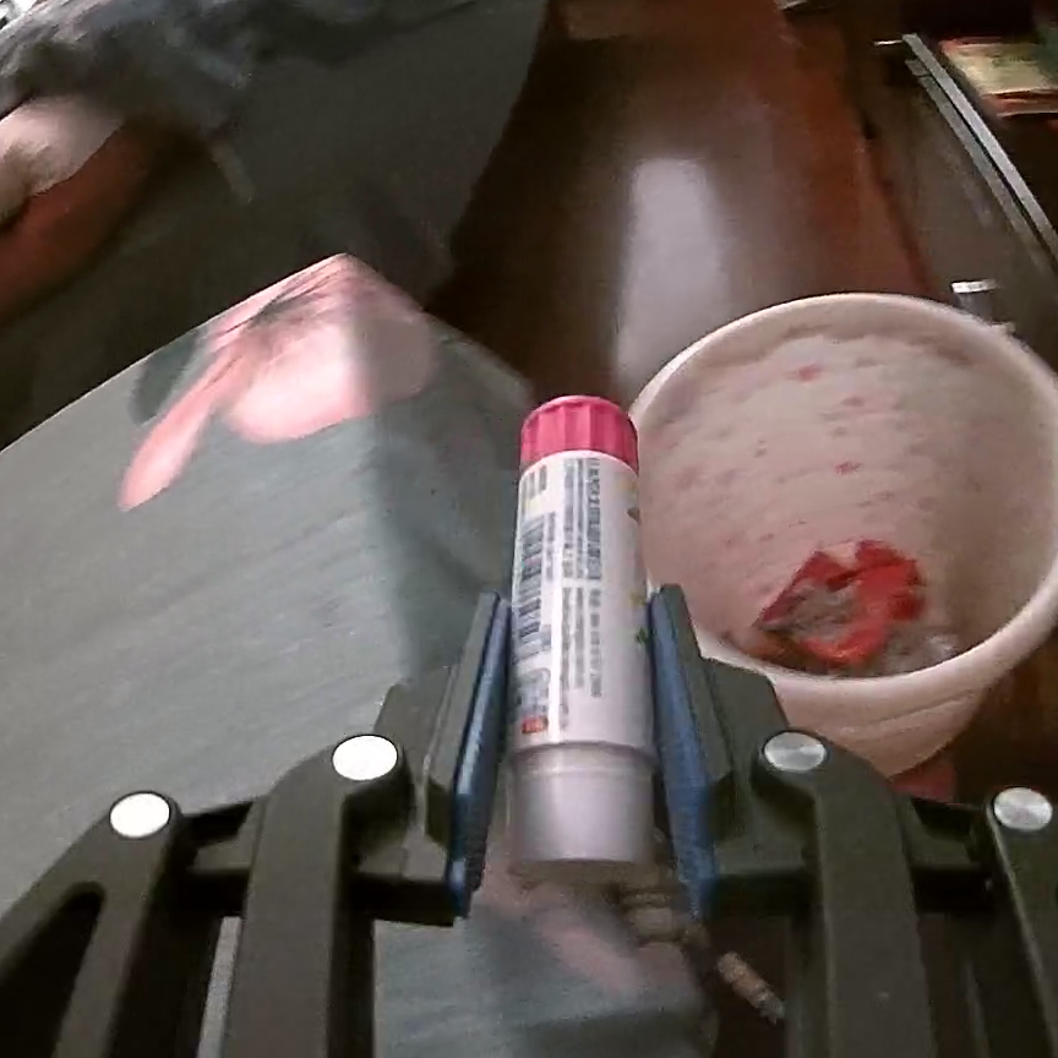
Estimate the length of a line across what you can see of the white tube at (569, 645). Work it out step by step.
Actual span ≈ 2.0 cm
Edge pixels: (511, 647), (645, 644)
Span in the image = √((645 − 511)² + (647 − 644)²) = 134 px
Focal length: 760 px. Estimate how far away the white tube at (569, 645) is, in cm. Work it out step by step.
Distance from the camera = focal length × actual span ÷ span in the image = 760 × 2.0 ÷ 134 = 11.3 cm
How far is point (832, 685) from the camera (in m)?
0.244
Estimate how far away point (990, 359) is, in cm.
33.0
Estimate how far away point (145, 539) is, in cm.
28.7
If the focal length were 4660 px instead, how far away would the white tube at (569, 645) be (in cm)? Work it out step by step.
Distance from the camera = focal length × actual span ÷ span in the image = 4660 × 2.0 ÷ 134 = 69.6 cm
